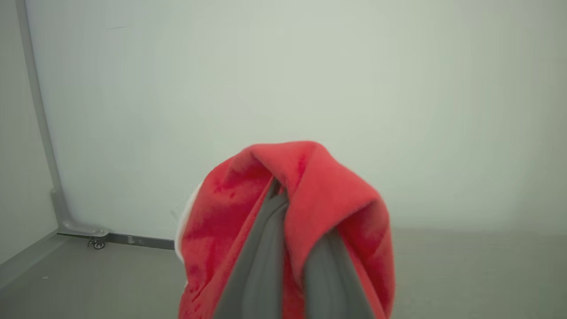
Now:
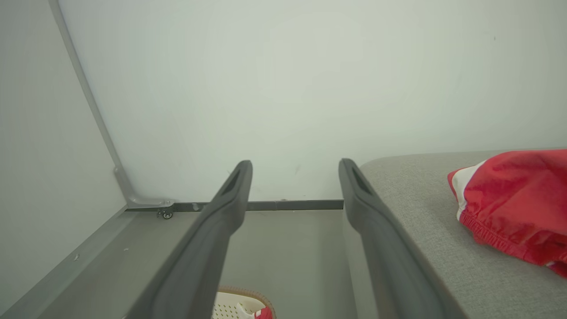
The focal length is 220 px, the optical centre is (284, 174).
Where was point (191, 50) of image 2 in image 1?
[150, 97]
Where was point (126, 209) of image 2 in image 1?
[57, 233]
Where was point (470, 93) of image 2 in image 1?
[388, 176]
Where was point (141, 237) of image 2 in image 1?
[63, 265]
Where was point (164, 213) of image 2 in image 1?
[95, 243]
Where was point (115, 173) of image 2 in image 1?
[52, 194]
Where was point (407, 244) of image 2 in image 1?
on the gripper
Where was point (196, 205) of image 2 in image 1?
[131, 238]
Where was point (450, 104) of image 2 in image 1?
[372, 183]
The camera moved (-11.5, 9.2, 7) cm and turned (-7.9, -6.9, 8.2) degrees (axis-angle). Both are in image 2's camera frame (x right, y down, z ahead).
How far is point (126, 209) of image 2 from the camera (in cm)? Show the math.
Match in image 1: (57, 233)
Lens distortion: too large to triangulate
Estimated depth ≈ 96.8 cm
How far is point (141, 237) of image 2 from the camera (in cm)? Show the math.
Match in image 1: (63, 265)
Lens distortion: too large to triangulate
Estimated depth ≈ 89.9 cm
